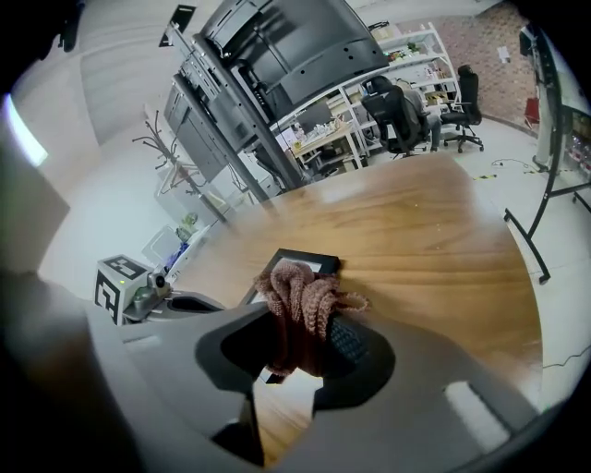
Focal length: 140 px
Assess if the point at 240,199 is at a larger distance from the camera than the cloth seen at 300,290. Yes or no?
yes
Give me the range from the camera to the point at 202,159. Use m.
Somewhere near 0.748 metres.
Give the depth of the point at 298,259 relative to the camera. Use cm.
20.0 centimetres, roughly.
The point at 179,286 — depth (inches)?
Close to 18.3 inches.
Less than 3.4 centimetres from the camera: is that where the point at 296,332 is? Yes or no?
no
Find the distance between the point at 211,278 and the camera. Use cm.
Close to 34.7 centimetres.
